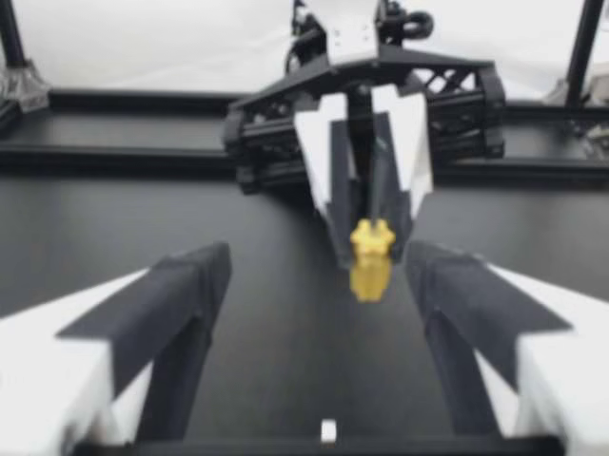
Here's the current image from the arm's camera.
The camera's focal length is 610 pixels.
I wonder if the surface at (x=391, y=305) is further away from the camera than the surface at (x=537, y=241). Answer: Nope.
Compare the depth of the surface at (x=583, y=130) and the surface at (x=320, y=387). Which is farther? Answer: The surface at (x=583, y=130).
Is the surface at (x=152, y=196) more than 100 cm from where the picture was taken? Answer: Nope.
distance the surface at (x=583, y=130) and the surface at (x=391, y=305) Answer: Roughly 43.1 cm.
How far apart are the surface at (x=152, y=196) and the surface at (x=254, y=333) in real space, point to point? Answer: Roughly 23.7 cm.
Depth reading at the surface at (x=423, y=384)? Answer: Roughly 42.3 cm.
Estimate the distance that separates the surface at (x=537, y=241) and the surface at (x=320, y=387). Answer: Roughly 26.8 cm.
